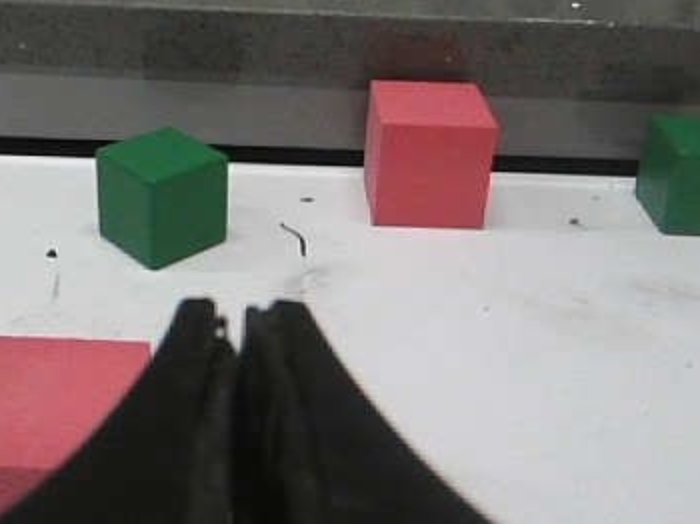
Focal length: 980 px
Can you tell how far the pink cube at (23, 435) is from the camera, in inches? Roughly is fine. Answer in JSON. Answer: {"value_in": 11}
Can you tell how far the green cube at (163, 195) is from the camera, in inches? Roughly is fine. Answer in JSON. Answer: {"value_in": 18}
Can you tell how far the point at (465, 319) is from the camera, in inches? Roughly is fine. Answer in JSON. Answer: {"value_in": 18}
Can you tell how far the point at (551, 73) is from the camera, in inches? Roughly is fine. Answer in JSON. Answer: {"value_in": 22}
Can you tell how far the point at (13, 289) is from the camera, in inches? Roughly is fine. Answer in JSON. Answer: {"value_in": 18}
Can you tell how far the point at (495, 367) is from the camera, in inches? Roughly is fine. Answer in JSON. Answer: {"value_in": 17}
